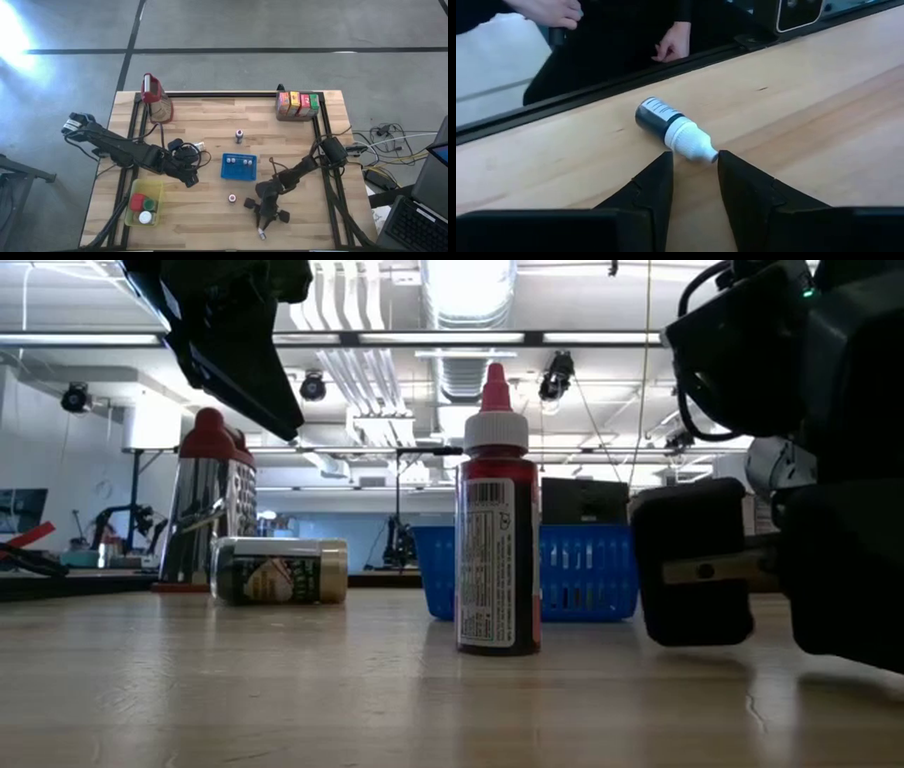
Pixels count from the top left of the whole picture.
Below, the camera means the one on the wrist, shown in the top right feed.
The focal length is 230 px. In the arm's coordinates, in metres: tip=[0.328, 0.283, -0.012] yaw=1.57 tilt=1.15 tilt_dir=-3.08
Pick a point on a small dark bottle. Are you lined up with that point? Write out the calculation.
Small dark bottle: pixel (673, 129)
Going straight down, the gripper lands at: (700, 164)
Gap right in the image ≈ -0.011 m
Gap up in the image ≈ 0.010 m
Image right, in the arm's axes = (cos(yaw), sin(yaw)) = (cos(1.57), sin(1.57)) = (0.001, 1.000)
Image up, in the arm's axes = (-sin(yaw), cos(yaw)) = (-1.000, 0.001)
Move = gap right × image right + gap up × image up = -0.011 × (0.001, 1.000) + 0.010 × (-1.000, 0.001) = (-0.010, -0.011) m
Target = tip + move = (0.328, 0.283) + (-0.010, -0.011) = (0.318, 0.272) m
Length of the move = √((-0.010)² + (-0.011)²) = 0.015 m
Lined up (within 0.02 m)? 0.015 < 0.02, so yes
